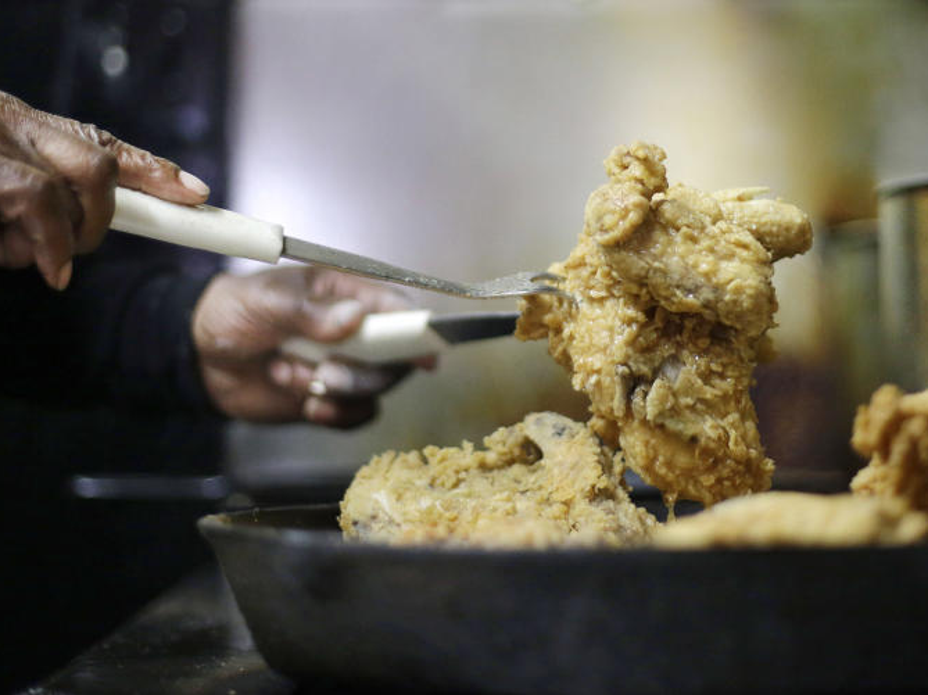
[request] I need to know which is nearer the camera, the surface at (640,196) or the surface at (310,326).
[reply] The surface at (640,196).
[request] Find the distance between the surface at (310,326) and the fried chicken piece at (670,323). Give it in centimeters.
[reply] Roughly 30.8cm.
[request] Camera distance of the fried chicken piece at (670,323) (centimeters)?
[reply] Its depth is about 67.3cm.
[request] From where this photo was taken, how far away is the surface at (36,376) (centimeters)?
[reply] Somewhere near 100.7cm.
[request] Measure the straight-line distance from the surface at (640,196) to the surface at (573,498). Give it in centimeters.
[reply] Roughly 13.1cm.
